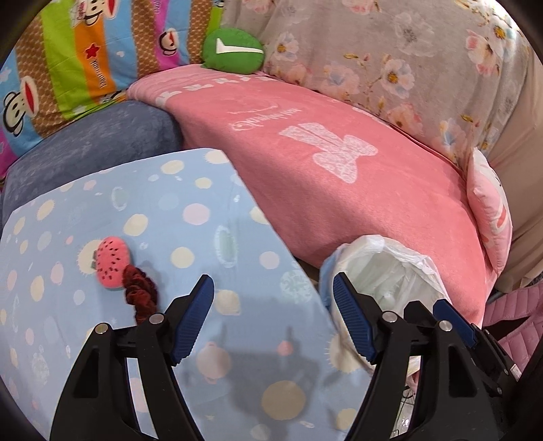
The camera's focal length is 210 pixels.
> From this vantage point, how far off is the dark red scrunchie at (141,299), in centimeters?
17.8 cm
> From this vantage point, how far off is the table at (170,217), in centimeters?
31.4 cm
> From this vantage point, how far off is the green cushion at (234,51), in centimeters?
83.9 cm
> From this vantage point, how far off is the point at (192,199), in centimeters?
35.0 cm
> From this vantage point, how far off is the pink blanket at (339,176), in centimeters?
40.7 cm
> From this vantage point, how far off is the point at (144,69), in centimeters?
64.3 cm
